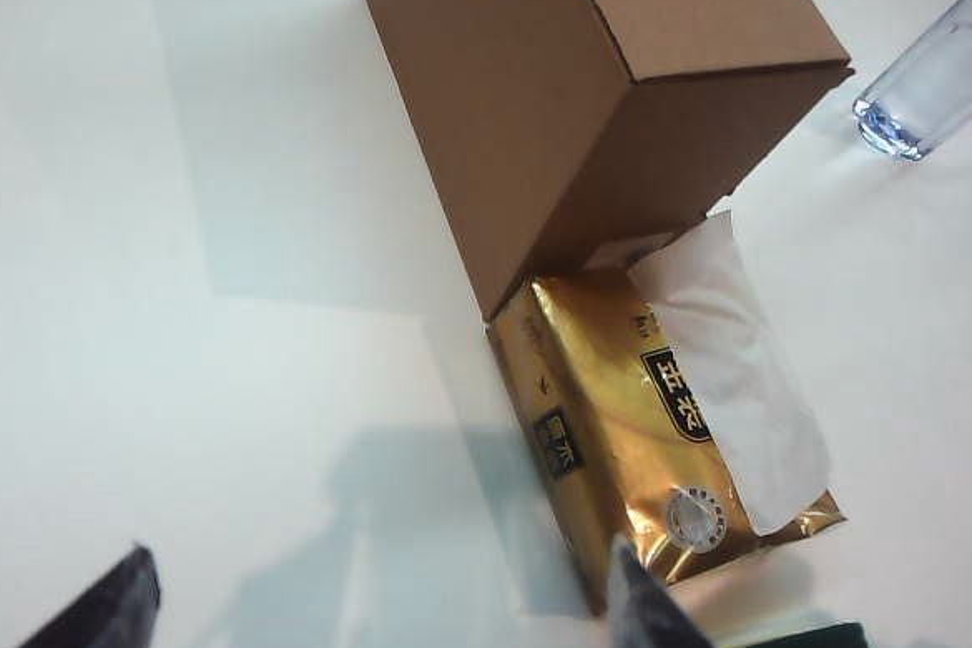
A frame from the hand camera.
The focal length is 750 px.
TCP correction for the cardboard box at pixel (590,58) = right: 5 cm; up: 2 cm
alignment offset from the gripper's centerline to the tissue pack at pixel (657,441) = right: 9 cm; down: 12 cm
